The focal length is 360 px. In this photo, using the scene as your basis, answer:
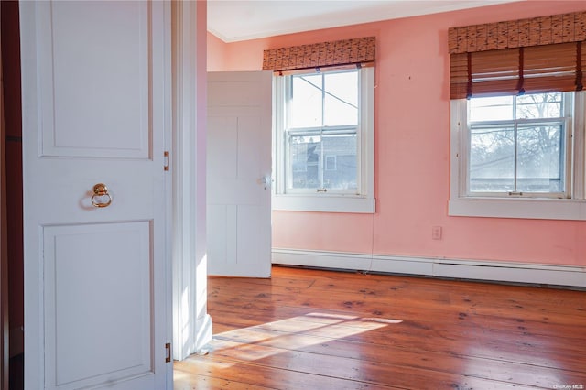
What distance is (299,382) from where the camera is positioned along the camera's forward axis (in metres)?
1.58

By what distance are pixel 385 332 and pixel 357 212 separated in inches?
60.9

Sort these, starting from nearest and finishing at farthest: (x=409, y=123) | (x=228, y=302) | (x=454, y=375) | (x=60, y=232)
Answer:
(x=60, y=232) < (x=454, y=375) < (x=228, y=302) < (x=409, y=123)

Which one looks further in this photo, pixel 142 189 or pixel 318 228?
pixel 318 228

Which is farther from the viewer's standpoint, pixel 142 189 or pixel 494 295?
pixel 494 295

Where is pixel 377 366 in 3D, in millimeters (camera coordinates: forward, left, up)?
(1703, -406, -823)

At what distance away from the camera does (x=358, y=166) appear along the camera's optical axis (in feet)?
11.5

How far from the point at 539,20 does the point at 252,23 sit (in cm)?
251

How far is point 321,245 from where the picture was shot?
363 centimetres

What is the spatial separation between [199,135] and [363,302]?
1668mm

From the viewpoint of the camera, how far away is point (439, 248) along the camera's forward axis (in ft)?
10.7

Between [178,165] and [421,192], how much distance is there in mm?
2380

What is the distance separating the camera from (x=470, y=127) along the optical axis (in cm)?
316

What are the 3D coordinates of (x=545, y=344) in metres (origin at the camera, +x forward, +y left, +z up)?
(1.92, -1.36, -0.81)

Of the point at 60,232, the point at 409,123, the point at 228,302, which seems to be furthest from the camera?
the point at 409,123

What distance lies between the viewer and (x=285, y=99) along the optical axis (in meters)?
3.70

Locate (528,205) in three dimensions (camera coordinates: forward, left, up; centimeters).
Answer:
(300, -199, -9)

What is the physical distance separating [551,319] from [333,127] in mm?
2323

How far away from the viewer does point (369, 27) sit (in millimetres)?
3428

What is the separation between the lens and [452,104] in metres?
3.18

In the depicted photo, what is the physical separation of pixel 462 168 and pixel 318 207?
4.53ft

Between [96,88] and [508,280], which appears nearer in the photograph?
[96,88]

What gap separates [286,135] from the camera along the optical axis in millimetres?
3717
